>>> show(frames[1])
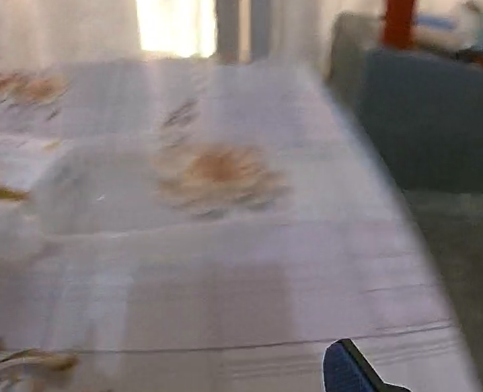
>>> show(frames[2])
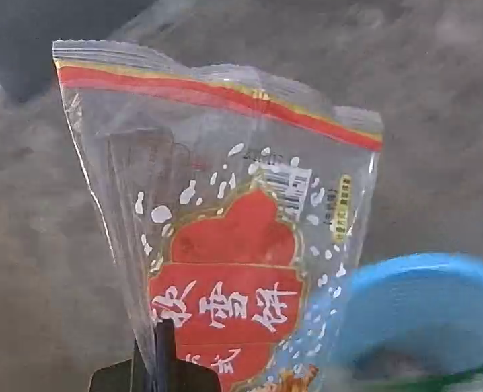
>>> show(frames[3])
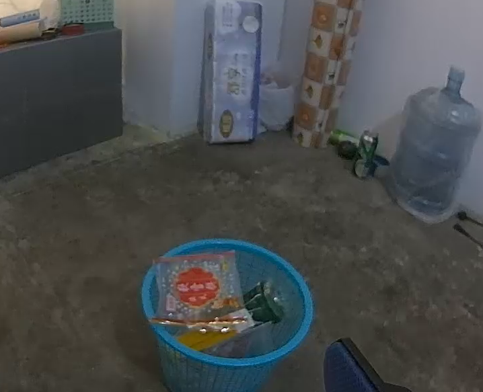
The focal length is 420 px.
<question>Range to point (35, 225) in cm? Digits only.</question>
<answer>95.5</answer>
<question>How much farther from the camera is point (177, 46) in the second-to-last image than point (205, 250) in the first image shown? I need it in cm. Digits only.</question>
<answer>52.4</answer>
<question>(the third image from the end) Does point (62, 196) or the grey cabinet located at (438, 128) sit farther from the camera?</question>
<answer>grey cabinet located at (438, 128)</answer>
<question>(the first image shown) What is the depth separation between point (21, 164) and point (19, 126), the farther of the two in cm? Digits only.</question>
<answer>9.9</answer>
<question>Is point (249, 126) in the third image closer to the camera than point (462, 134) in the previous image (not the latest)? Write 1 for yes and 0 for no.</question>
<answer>0</answer>
